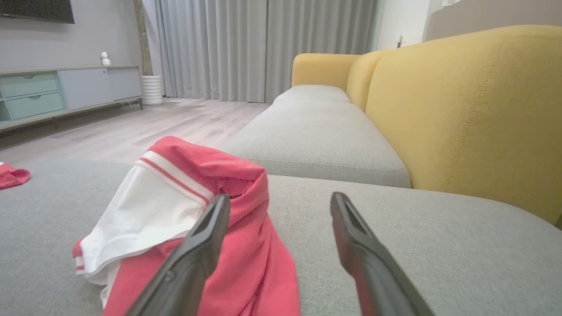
what is distance of the yellow backrest at pixel (479, 116) to the camera
(a) 11.2 inches
(b) 20.4 inches
(c) 3.4 inches
(d) 6.2 inches
b
Kindly provide the distance between the yellow backrest at pixel (479, 116) and point (280, 97).
(a) 60.1 inches
(b) 18.8 inches
(c) 33.6 inches
(d) 10.5 inches
a
Which sits in front relative to the camera, point (116, 144) or point (323, 181)?
(a) point (323, 181)
(b) point (116, 144)
a
Tell me the distance from the viewpoint to point (211, 258).
(a) 1.6 inches
(b) 6.6 inches
(c) 3.3 inches
(d) 0.8 inches
c
